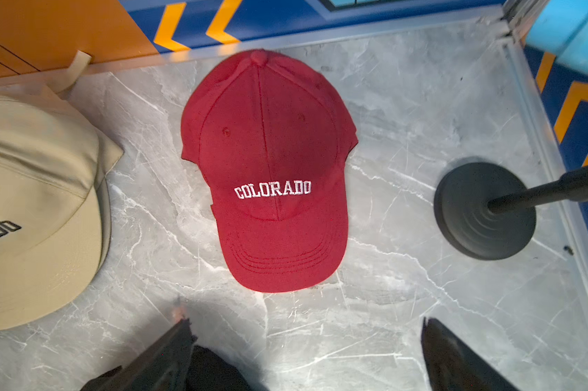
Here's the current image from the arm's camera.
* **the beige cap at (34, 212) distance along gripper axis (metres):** 0.164
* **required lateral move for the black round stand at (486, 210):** right
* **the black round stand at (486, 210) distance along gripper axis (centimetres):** 18.2
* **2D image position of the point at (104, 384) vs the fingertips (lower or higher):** lower
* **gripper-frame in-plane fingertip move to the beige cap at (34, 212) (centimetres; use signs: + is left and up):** +30.9, -4.2
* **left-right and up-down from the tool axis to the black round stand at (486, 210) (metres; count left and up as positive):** -0.212, -0.047
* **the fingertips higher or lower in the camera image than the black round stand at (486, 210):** lower
